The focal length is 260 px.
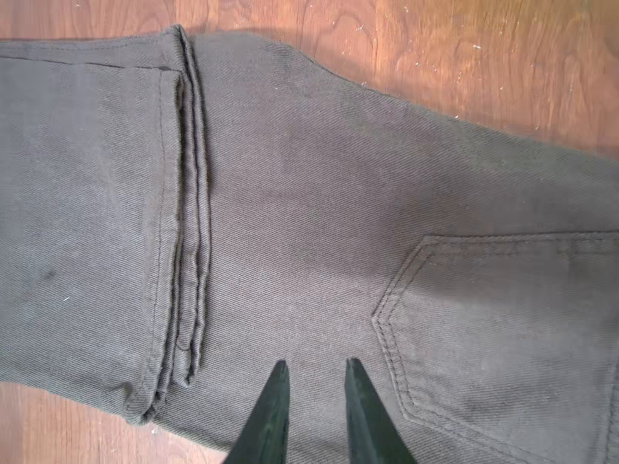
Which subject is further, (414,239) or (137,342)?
(137,342)

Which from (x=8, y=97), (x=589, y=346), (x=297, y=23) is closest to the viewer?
(x=589, y=346)

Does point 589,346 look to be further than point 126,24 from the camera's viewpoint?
No

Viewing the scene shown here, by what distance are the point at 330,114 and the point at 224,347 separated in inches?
6.19

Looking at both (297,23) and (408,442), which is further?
(297,23)

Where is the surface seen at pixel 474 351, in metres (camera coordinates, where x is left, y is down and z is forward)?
(-0.094, 0.064, 0.147)

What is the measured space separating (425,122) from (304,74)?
80 millimetres

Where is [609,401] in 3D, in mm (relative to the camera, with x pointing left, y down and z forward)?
(-156, 83, 132)

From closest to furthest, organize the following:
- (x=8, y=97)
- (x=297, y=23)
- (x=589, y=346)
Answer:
(x=589, y=346)
(x=297, y=23)
(x=8, y=97)

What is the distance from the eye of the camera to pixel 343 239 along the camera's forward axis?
0.529ft

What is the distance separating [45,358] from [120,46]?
21.8cm

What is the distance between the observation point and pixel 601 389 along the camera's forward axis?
133 millimetres

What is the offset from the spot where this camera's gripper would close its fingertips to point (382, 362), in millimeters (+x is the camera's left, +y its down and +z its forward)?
(-42, 26, 64)

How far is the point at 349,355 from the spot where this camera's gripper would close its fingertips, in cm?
7.5

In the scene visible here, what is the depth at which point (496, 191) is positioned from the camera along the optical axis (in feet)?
0.493

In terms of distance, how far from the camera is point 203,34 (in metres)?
0.183

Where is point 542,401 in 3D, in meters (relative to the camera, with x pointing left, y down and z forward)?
(-0.127, 0.086, 0.139)

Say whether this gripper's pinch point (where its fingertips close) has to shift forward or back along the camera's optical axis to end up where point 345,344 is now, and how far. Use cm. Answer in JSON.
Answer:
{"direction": "forward", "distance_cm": 6.8}

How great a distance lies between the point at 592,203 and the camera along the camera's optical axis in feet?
0.468

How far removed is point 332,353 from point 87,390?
0.176 meters

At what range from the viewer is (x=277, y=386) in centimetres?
7.8

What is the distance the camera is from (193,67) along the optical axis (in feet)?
0.576

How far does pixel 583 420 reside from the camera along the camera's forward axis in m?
0.135

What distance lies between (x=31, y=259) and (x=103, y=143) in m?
0.096

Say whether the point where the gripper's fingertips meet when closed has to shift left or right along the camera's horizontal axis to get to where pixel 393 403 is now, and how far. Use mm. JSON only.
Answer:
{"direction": "right", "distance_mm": 48}

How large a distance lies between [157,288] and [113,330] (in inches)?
1.91

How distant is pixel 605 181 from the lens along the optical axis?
0.462 ft
